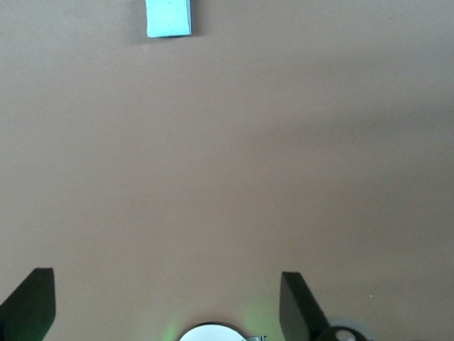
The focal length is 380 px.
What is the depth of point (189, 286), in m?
0.717
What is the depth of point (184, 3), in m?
0.523
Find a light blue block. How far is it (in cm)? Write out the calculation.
Location: (168, 13)
Endpoints: (145, 14), (191, 11)
Apparent span = sqrt((191 - 145)^2 + (14 - 11)^2) = 46 px
Actual span ≈ 6.3 cm
Depth = focal length * actual span / apparent span = 380 * 6.3 / 46 = 52.0 cm
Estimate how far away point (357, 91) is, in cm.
59.9
